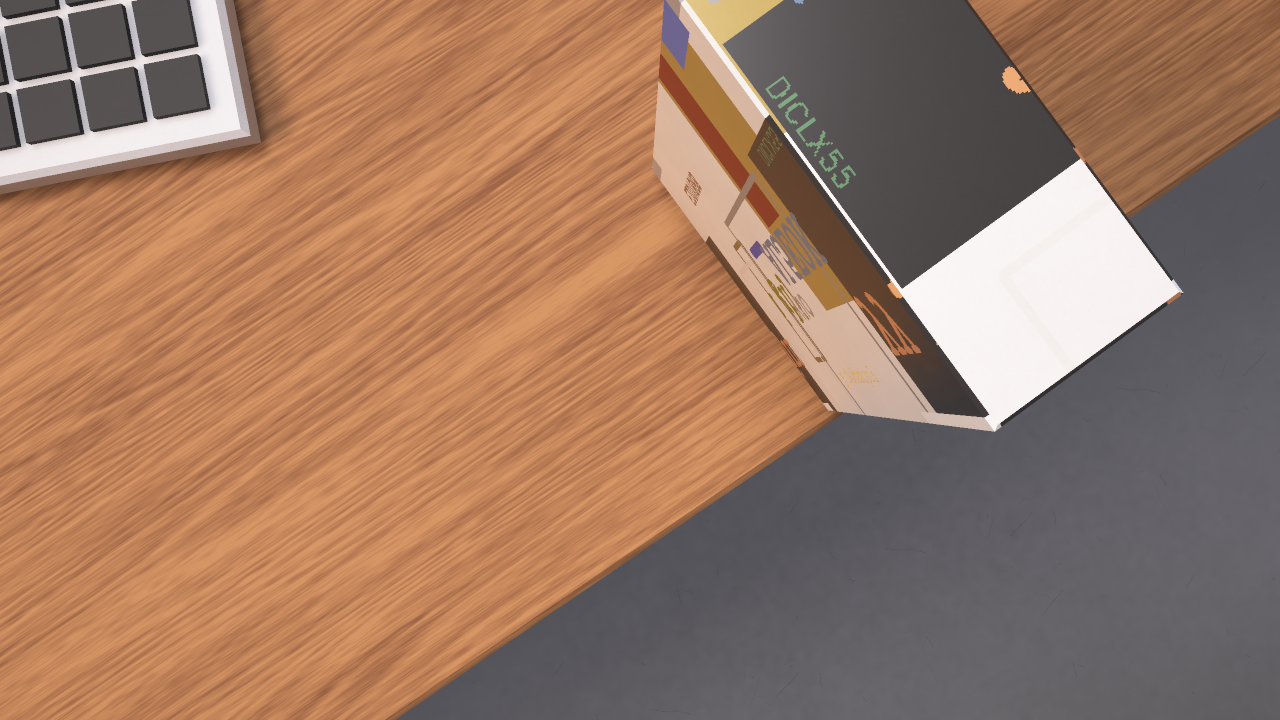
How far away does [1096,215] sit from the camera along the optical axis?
196 mm

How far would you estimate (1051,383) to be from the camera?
195 mm

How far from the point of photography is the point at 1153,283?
0.196 metres

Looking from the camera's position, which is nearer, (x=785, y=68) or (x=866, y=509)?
(x=785, y=68)

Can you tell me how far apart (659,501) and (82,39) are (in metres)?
0.219

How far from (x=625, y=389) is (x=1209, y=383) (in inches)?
39.20

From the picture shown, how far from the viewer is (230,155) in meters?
0.368

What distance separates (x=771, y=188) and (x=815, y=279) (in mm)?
28

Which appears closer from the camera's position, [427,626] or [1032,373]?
[1032,373]

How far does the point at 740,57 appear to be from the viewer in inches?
7.72

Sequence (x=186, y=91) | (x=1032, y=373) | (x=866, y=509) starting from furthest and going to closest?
(x=866, y=509) > (x=186, y=91) > (x=1032, y=373)

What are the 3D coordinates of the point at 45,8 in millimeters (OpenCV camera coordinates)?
(-175, -103, 352)

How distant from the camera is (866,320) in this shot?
22.9 cm

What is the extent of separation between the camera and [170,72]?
0.352 metres

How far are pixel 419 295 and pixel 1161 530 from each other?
1.018 meters

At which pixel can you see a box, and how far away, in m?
[896, 203], 0.196 m

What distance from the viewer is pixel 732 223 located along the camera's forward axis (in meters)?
0.297

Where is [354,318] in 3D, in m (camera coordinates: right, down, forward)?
(-0.088, -0.013, 0.367)
